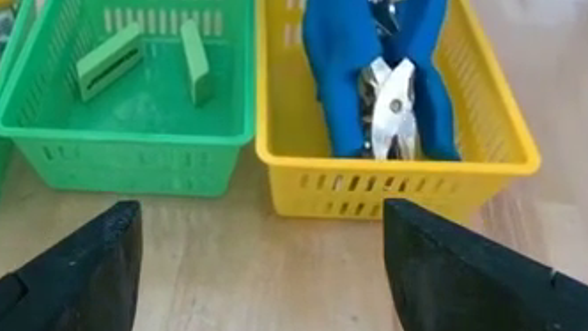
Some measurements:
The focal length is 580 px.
Q: how far away is the spot at (548, 142) from the camera in this shot
Reply in plain English.
A: It's about 338 mm away.
Q: Camera-to-spot at (146, 103) range? Reply in plain English.
A: 325 mm or so.
Q: Which sits closer to the camera, the spot at (289, 131) or the spot at (239, 234), in this frame? Reply in plain English.
A: Looks like the spot at (239, 234).
Q: how far away is the spot at (160, 323) from the camera in this shot
Reply in plain English.
A: I'd say 243 mm.
Q: How much distance separates the camera from the spot at (367, 181)? Reply in plain English.
A: Around 248 mm.
Q: Along the viewing direction, how far away is the spot at (167, 292)? Reply in plain English.
A: The depth is 253 mm.
Q: how far is it the spot at (548, 142) to the spot at (167, 292)
Reply in plain English.
A: I'd say 222 mm.
